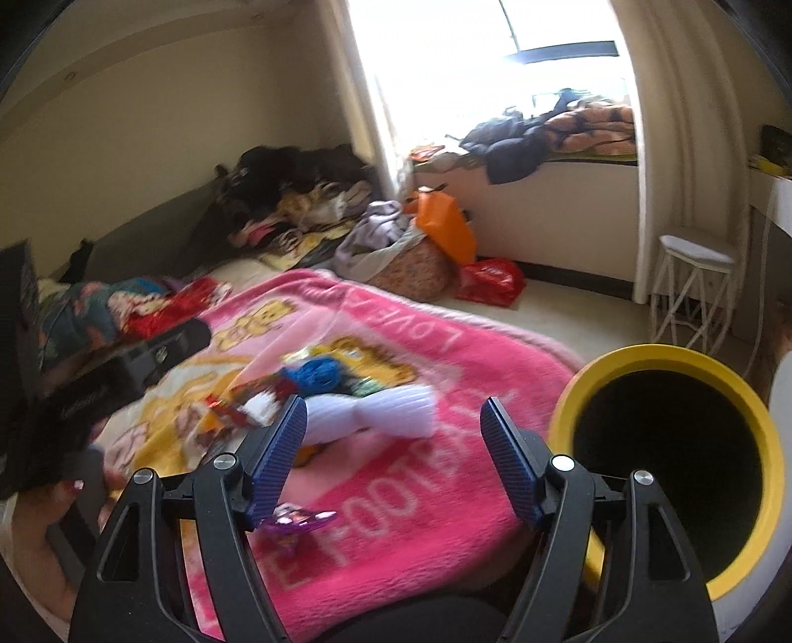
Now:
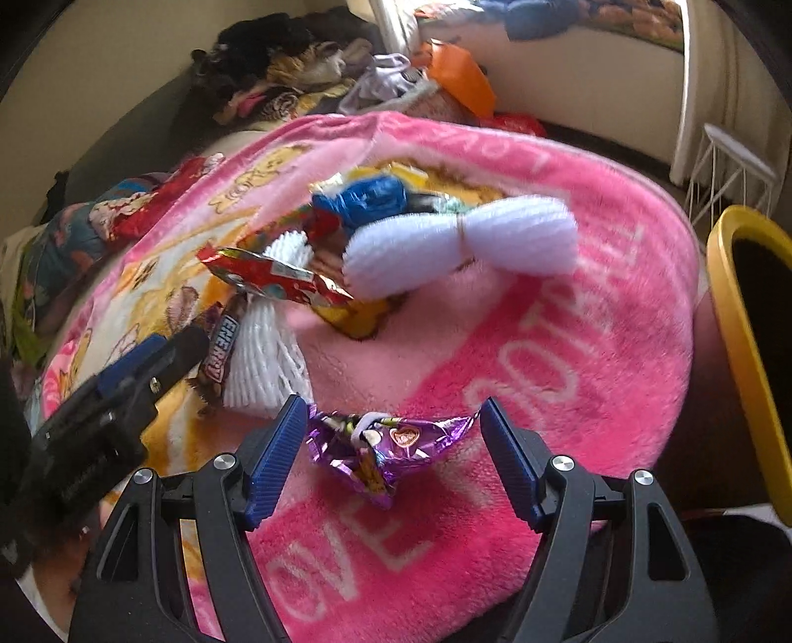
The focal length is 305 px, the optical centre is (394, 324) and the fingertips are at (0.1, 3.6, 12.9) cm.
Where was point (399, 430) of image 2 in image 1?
[299, 513]
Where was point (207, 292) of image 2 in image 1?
[206, 419]
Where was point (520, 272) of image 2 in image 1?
[397, 436]
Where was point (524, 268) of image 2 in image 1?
[398, 433]
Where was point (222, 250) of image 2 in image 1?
[218, 400]
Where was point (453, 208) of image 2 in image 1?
[367, 388]
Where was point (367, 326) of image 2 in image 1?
[303, 459]
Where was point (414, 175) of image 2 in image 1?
[351, 358]
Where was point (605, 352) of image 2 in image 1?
[445, 488]
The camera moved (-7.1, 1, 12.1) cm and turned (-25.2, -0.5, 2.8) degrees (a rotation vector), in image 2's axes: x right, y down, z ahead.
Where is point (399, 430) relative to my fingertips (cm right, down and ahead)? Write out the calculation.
Match in image 1: (299, 513)
Lens distortion: too large to triangulate
Depth ~ 12.1 cm
Right of the camera ~ 0.2 cm
Down from the camera ~ 4.4 cm
Offset = (right, down, depth) - fingertips = (0.2, 4.4, 12.1) - (0.1, 3.6, 12.9) = (0.1, 0.8, -0.8) cm
Between the fingers? yes
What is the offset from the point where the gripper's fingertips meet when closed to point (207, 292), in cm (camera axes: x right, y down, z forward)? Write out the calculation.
Match in image 1: (206, 419)
Lens distortion: too large to triangulate
Depth ~ 23.6 cm
Right of the camera ~ -16.9 cm
Down from the camera ~ -3.0 cm
Offset = (right, down, depth) - fingertips = (-16.9, -3.0, 23.6) - (0.1, 3.6, 12.9) = (-17.0, -6.6, 10.7) cm
Between the fingers? no
